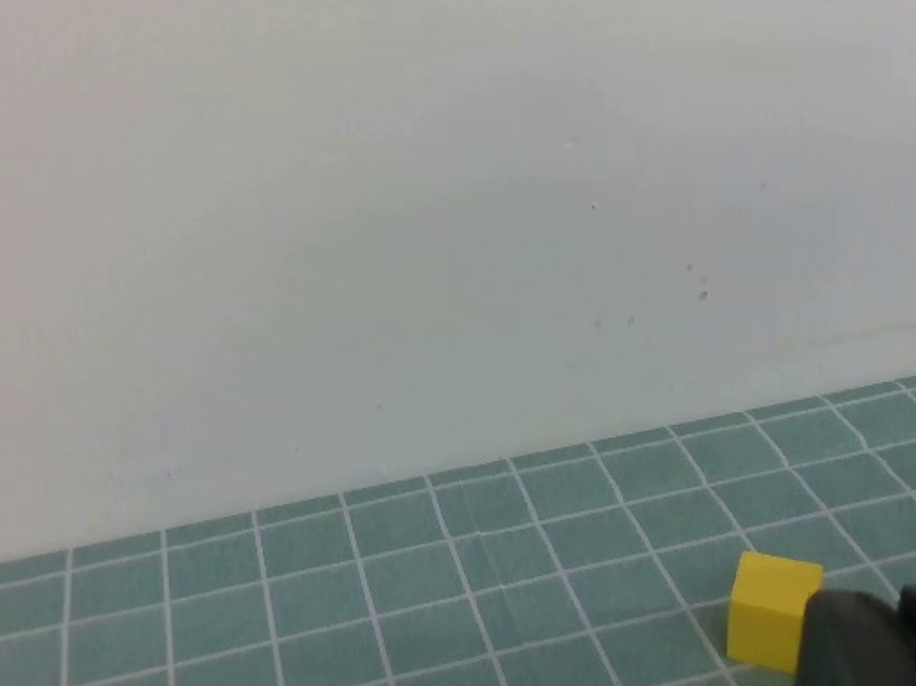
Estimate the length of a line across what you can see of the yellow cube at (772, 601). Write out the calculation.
Physical size ≈ 5.2 cm
Opposite edges: (757, 663), (783, 558)
Apparent size = √((783 − 757)² + (663 − 558)²) = 108 px
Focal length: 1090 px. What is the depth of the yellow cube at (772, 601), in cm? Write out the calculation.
Depth = focal length × physical size ÷ apparent size = 1090 × 5.2 ÷ 108 = 52.5 cm
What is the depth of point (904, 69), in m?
0.628
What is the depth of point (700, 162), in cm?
62.5
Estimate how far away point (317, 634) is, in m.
0.575
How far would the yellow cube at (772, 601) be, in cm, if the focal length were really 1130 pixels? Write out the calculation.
Depth = focal length × physical size ÷ apparent size = 1130 × 5.2 ÷ 108 = 54.4 cm
